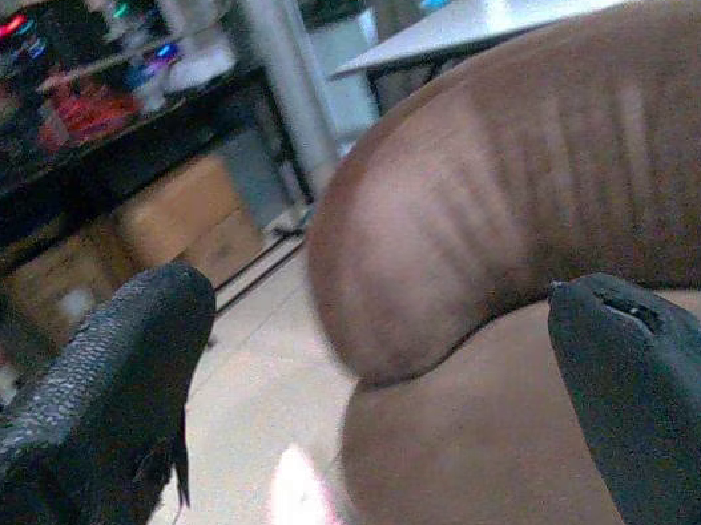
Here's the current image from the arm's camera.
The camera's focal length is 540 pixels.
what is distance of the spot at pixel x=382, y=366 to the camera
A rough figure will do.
74 cm

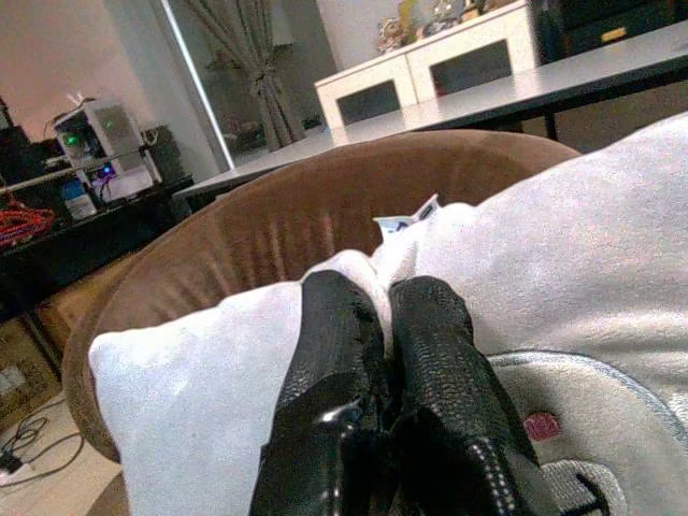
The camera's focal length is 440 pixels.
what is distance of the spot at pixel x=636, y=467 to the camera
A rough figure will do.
9 cm

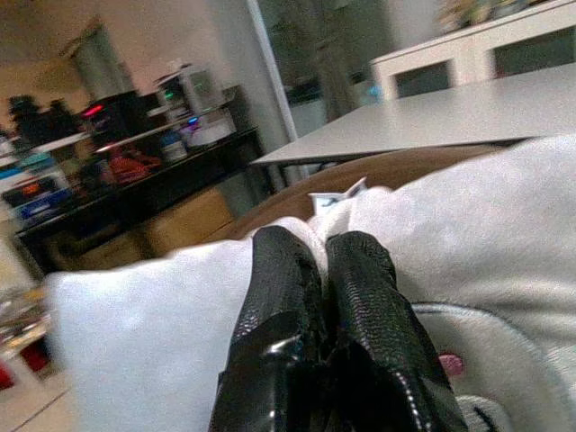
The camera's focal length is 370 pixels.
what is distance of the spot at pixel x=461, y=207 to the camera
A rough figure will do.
10 cm

